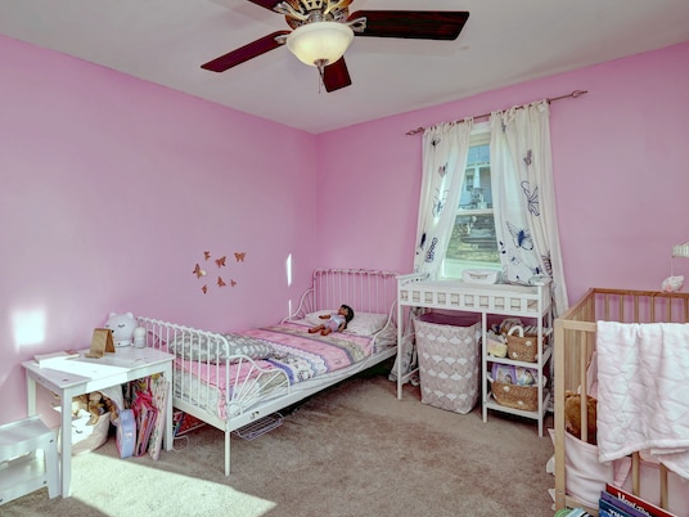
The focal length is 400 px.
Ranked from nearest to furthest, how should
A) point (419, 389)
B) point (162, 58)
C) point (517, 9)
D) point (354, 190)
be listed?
1. point (517, 9)
2. point (162, 58)
3. point (419, 389)
4. point (354, 190)

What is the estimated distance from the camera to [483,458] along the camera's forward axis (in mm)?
2434

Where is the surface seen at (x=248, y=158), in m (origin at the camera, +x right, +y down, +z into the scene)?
(-0.92, -0.95, 3.77)

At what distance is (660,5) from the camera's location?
221cm

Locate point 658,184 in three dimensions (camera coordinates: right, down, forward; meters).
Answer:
(2.09, -0.49, 2.78)

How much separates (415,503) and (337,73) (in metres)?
2.18

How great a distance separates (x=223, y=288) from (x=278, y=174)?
4.33ft

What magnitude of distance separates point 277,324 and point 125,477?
2038 mm

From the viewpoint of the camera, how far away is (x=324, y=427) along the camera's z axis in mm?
2815

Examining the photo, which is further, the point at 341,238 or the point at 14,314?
the point at 341,238

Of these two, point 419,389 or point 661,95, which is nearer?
point 661,95

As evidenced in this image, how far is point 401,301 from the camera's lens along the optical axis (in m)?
3.36

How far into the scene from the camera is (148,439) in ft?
7.99

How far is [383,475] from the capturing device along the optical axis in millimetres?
2241

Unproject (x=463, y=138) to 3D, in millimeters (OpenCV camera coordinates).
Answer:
(1005, -1024, 3466)

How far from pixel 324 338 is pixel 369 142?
6.71 ft

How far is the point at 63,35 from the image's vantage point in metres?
2.29

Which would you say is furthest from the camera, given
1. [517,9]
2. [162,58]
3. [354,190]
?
[354,190]

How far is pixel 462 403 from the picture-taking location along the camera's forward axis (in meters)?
3.06

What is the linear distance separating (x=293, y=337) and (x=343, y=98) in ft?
6.92

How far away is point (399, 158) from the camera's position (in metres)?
3.93

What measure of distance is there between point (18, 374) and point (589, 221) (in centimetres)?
396

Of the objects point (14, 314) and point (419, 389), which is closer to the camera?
point (14, 314)
